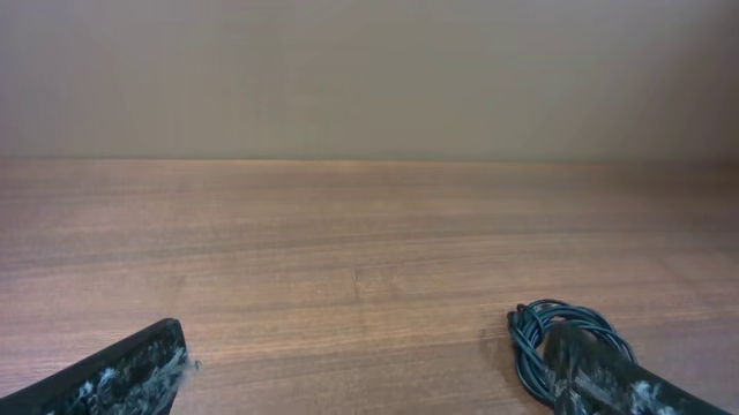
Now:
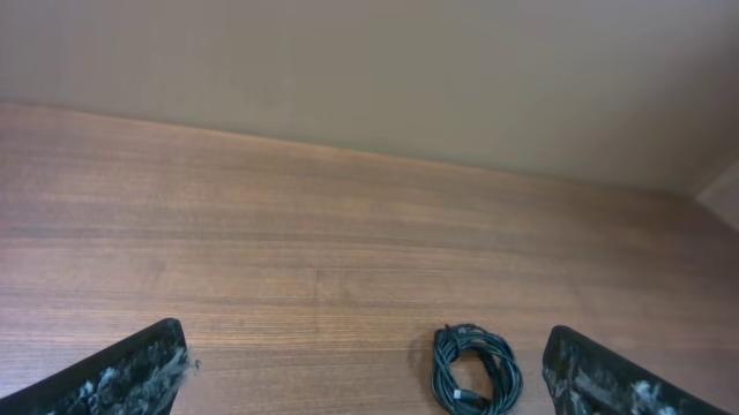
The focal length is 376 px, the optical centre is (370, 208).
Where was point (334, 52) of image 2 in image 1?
[341, 60]
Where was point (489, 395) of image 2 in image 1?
hidden
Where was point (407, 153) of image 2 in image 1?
[431, 158]
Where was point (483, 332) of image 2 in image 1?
[566, 306]
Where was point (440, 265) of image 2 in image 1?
[493, 252]
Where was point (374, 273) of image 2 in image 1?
[420, 266]
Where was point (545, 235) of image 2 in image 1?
[604, 213]
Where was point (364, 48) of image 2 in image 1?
[370, 52]
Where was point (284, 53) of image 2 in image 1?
[292, 69]
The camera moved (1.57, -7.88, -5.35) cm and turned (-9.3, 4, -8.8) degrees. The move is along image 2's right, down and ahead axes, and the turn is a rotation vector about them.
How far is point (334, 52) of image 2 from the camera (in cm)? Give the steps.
Same point in image 1: (341, 60)
Lens distortion: small
Without the rotation = (341, 60) rotated by (9.3, -4, 8.8) degrees = (341, -22)
Shift in y = -22 - 52 = -74 px
Pixels from centre = -22 - 208 = -230 px
Depth = (focal length × move down - pixels from centre × move ahead) / shift = (376 × (-7.88) - (-230) × (-5.35)) / (-74) = (-2962.88 - 1230.5) / (-74) = -4193.38 / (-74) = 56.7 cm
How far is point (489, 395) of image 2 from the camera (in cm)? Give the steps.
Same point in image 1: hidden, so can't triangulate
Estimated depth ≈ 37.6 cm
